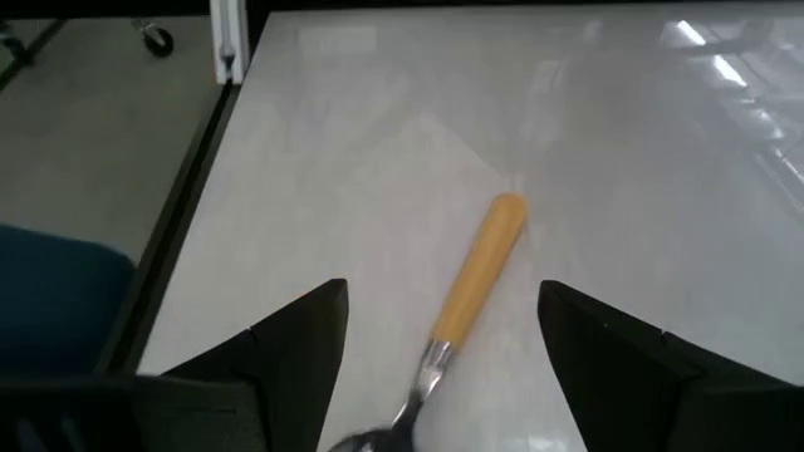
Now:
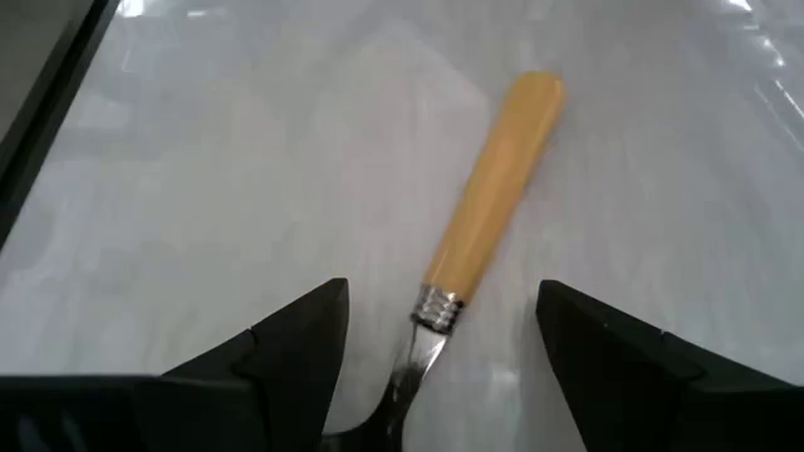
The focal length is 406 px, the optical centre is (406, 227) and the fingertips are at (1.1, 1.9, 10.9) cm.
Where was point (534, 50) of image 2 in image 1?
[521, 174]
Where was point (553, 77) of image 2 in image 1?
[522, 198]
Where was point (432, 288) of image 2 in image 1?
[434, 341]
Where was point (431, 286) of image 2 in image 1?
[434, 340]
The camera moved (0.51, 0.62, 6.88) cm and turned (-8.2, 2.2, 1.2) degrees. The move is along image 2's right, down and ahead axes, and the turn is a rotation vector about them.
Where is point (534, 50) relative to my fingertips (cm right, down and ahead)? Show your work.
Match in image 1: (521, 174)
Lens distortion: small
Corrected for the turn = (521, 174) rotated by (8.2, -2.2, -1.2) degrees = (506, 112)
Parallax in y = 112 - 50 = 62 px
Pixels from centre = 112 - 227 = -115 px
Depth = (focal length * move down - pixels from centre * move ahead) / parallax = (406 * 0.62 - (-115) * 6.88) / 62 = (251.72 - (-791.2)) / 62 = 1042.92 / 62 = 16.8 cm
Right of the camera = (x - centre x) * depth / focal length = (534 - 406) * 16.8 / 406 = 5.3 cm
Down from the camera = (y - centre y) * depth / focal length = (50 - 227) * 16.8 / 406 = -7.3 cm
Offset = (right, down, depth) - fingertips = (5.3, -7.3, 16.8) - (1.1, 1.9, 10.9) = (4.2, -9.2, 5.9) cm
Between the fingers? no
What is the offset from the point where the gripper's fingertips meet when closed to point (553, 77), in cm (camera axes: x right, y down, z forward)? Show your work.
Match in image 1: (522, 198)
Lens distortion: small
Corrected for the turn = (522, 198) rotated by (8.2, -2.2, -1.2) degrees = (506, 137)
Parallax in y = 137 - 77 = 60 px
Pixels from centre = 137 - 227 = -90 px
Depth = (focal length * move down - pixels from centre * move ahead) / parallax = (406 * 0.62 - (-90) * 6.88) / 60 = (251.72 - (-619.2)) / 60 = 870.92 / 60 = 14.5 cm
Right of the camera = (x - centre x) * depth / focal length = (553 - 406) * 14.5 / 406 = 5.2 cm
Down from the camera = (y - centre y) * depth / focal length = (77 - 227) * 14.5 / 406 = -5.4 cm
Offset = (right, down, depth) - fingertips = (5.2, -5.4, 14.5) - (1.1, 1.9, 10.9) = (4.1, -7.3, 3.6) cm
Between the fingers? no
